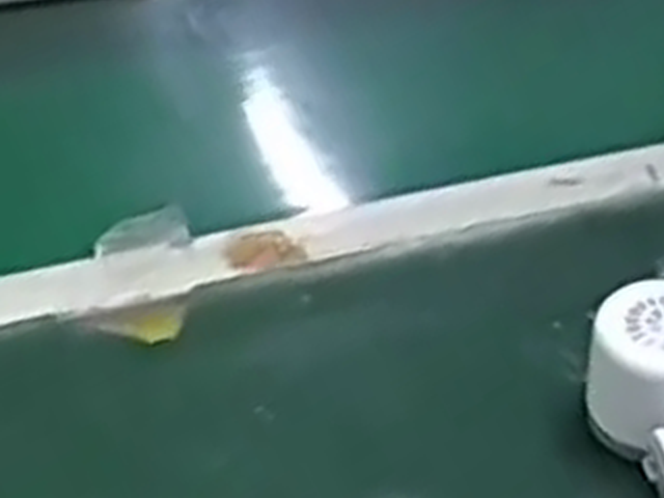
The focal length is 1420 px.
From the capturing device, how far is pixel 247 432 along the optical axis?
57.8 centimetres

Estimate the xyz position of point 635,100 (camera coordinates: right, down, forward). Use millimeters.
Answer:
(370, -182, 1706)

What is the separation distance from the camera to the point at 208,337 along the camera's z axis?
2.062 feet

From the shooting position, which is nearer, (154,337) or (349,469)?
(349,469)

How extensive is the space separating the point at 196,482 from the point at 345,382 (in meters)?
0.075

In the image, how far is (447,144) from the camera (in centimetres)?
184.3

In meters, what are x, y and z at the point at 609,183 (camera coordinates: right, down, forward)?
(0.141, -0.033, 0.712)

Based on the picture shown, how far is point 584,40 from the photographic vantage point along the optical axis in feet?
5.506

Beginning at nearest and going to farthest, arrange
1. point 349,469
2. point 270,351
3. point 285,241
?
point 349,469 < point 270,351 < point 285,241

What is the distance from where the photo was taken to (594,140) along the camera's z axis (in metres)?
1.768

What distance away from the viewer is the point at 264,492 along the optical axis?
0.553 meters

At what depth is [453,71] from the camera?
1765 mm

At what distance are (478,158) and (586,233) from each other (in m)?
1.167

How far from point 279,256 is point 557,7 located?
1.055 m

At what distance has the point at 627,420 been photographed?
543 mm

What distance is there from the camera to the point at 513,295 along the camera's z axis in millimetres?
636

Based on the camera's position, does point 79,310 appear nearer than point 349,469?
No

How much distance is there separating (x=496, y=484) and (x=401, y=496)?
3.8cm

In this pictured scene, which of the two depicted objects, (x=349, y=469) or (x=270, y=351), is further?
(x=270, y=351)

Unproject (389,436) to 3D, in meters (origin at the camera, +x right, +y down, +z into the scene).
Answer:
(0.023, 0.075, 0.566)

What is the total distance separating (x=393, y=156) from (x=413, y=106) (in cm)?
9.3

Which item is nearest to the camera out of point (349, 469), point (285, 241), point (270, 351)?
point (349, 469)

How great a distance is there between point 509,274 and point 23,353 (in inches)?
8.55
